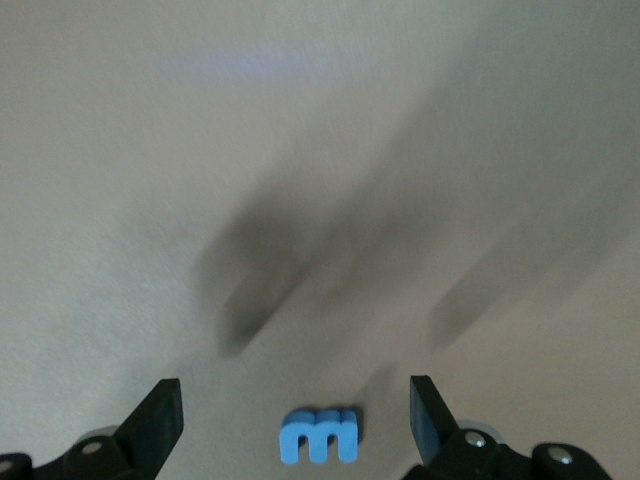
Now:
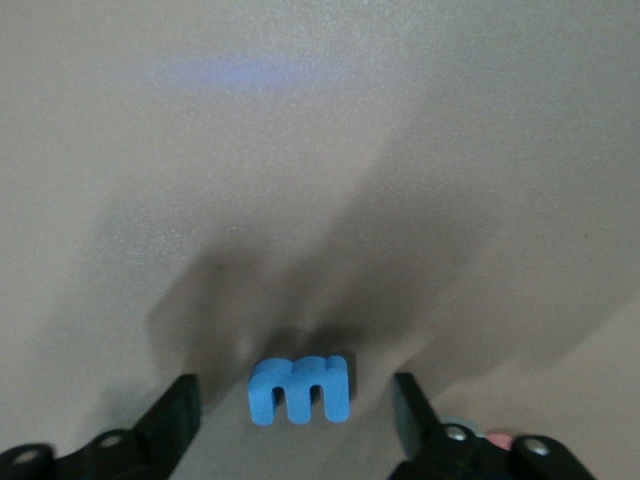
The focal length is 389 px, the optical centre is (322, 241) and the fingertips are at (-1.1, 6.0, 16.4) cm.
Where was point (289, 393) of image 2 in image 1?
[311, 439]
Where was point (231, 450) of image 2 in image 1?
out of view
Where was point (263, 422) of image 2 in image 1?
[290, 461]
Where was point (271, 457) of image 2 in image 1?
out of view
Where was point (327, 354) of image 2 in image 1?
[342, 409]
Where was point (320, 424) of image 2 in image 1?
[334, 464]
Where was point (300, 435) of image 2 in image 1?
[318, 471]
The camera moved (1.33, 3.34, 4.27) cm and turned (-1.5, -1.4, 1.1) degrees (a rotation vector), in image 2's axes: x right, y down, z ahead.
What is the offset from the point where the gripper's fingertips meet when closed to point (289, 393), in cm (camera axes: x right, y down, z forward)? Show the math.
Match in image 1: (311, 439)
Lens distortion: small
Corrected for the turn = (311, 439) rotated by (1.5, 1.4, -1.1) degrees = (324, 426)
Shift in x = 324 - 289 = 35 px
Pixels from centre = 324 - 322 = 2 px
Depth = (focal length * move right - pixels from centre * move ahead) / shift = (389 * 1.33 - 2 * 4.27) / 35 = (517.37 - 8.54) / 35 = 508.83 / 35 = 14.5 cm
Right of the camera = (x - centre x) * depth / focal length = (289 - 322) * 14.5 / 389 = -1.2 cm
Down from the camera = (y - centre y) * depth / focal length = (393 - 241) * 14.5 / 389 = 5.7 cm
Offset = (right, down, depth) - fingertips = (-1.2, 5.7, 14.5) - (-1.1, 6.0, 16.4) = (-0.1, -0.3, -1.9) cm
Would the fingertips close on that exact spot? yes
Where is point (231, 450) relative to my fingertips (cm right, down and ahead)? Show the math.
Match in image 1: out of view, so can't triangulate
Depth by eye ≈ 15.8 cm
Right of the camera = (x - centre x) * depth / focal length = (231 - 322) * 15.8 / 389 = -3.7 cm
Down from the camera = (y - centre y) * depth / focal length = (450 - 241) * 15.8 / 389 = 8.5 cm
Offset = (right, down, depth) - fingertips = (-3.7, 8.5, 15.8) - (-1.1, 6.0, 16.4) = (-2.6, 2.5, -0.6) cm
Would the fingertips close on that exact spot? no
